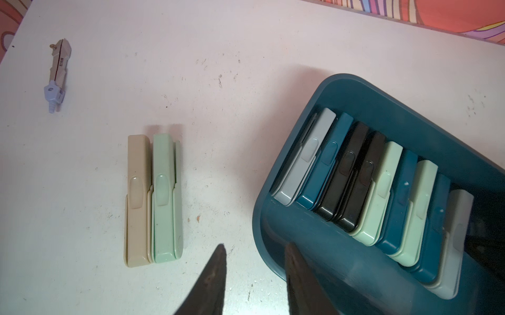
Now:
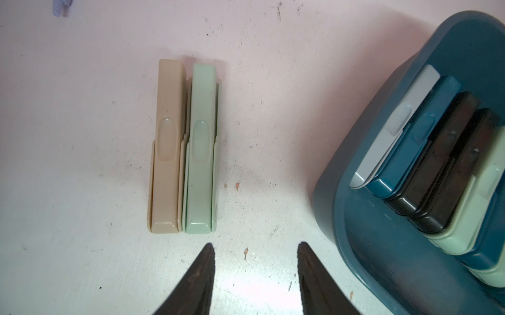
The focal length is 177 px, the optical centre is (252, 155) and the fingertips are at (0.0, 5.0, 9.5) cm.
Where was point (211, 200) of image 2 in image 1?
[173, 234]
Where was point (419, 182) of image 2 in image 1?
[332, 193]
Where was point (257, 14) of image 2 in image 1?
[203, 86]
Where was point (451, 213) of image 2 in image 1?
[359, 213]
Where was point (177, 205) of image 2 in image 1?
[146, 241]
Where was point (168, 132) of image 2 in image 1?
[137, 187]
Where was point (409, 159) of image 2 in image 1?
[323, 177]
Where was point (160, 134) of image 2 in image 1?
[130, 189]
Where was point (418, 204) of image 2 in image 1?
[333, 210]
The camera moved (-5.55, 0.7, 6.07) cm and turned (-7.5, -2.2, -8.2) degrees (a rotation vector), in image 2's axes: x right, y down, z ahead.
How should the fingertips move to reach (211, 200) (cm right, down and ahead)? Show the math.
Same point in image 1: (173, 234)
Lens distortion: small
With the camera's turn undone = (173, 234) rotated by (7.5, 2.2, 8.2) degrees = (176, 196)
Shift in x = 176 - 211 = -35 px
Pixels from centre = 176 - 252 = -76 px
Depth = (focal length * move right - pixels from centre * move ahead) / shift = (177 * (-5.55) - (-76) * 6.07) / (-35) = (-982.35 - (-461.32)) / (-35) = -521.03 / (-35) = 14.9 cm
Right of the camera ≈ -3.5 cm
Down from the camera ≈ 3.6 cm
Offset = (right, down, depth) - fingertips = (-3.5, 3.6, 14.9) - (0.0, 5.0, 9.5) = (-3.5, -1.4, 5.4) cm
If I closed now, would that point be between the fingertips? no
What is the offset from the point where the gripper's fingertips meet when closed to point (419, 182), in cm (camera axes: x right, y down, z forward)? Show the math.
Same point in image 1: (332, 193)
Lens distortion: small
With the camera's turn undone = (332, 193) rotated by (7.5, 2.2, 8.2) degrees = (334, 181)
Shift in x = 334 - 419 = -85 px
Pixels from centre = 334 - 252 = 82 px
Depth = (focal length * move right - pixels from centre * move ahead) / shift = (177 * (-5.55) - 82 * 6.07) / (-85) = (-982.35 - 497.74) / (-85) = -1480.09 / (-85) = 17.4 cm
Right of the camera ≈ 16.5 cm
Down from the camera ≈ 2.5 cm
Offset = (right, down, depth) - fingertips = (16.5, 2.5, 17.4) - (0.0, 5.0, 9.5) = (16.5, -2.5, 7.9) cm
If I closed now, would that point be between the fingertips? no
